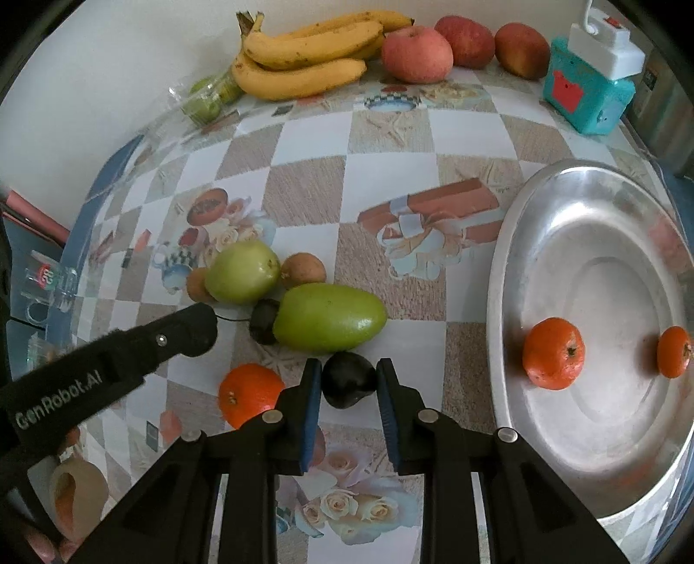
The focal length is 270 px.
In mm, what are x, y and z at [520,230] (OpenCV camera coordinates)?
(91, -35, 113)

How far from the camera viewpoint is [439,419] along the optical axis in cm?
7.5

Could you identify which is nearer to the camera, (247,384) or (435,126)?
(247,384)

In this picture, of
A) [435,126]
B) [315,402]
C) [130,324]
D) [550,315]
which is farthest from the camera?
[130,324]

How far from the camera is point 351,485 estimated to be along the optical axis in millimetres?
124

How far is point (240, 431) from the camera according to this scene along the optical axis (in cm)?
6.9

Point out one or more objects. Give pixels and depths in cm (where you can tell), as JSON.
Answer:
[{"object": "white plug", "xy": [606, 54]}, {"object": "green mango", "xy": [329, 317], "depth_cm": 12.2}, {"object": "steel plate", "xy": [520, 243], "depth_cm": 11.8}, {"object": "small dark fruit", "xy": [264, 320], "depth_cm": 14.5}, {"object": "green apple", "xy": [242, 277], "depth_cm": 14.1}]

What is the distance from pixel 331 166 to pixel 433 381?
6.40 inches

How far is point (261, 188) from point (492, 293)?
18.4cm

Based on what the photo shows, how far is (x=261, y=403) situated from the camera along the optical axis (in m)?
0.12

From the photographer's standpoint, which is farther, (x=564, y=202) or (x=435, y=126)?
(x=435, y=126)

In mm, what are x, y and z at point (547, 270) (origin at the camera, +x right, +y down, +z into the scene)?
(122, -17, 126)

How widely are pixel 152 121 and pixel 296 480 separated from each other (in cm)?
45.5

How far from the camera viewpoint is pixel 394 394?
0.09 metres

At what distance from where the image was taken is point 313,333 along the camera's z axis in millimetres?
123

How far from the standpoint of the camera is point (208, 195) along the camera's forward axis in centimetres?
21.4

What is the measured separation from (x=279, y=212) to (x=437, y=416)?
0.548ft

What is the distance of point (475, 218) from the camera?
0.486 ft
